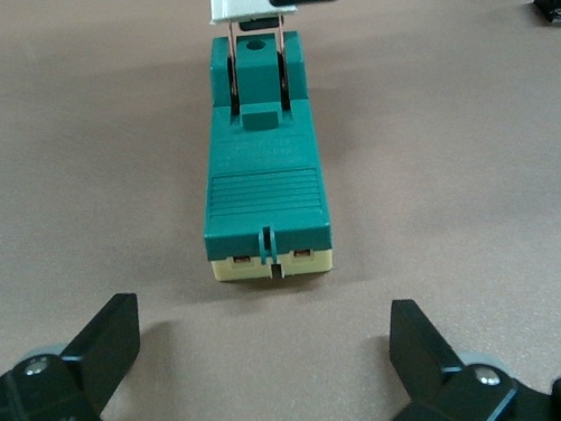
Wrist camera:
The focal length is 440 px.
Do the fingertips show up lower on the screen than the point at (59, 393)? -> No
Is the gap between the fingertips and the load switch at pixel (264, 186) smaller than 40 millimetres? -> No
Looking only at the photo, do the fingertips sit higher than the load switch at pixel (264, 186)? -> No
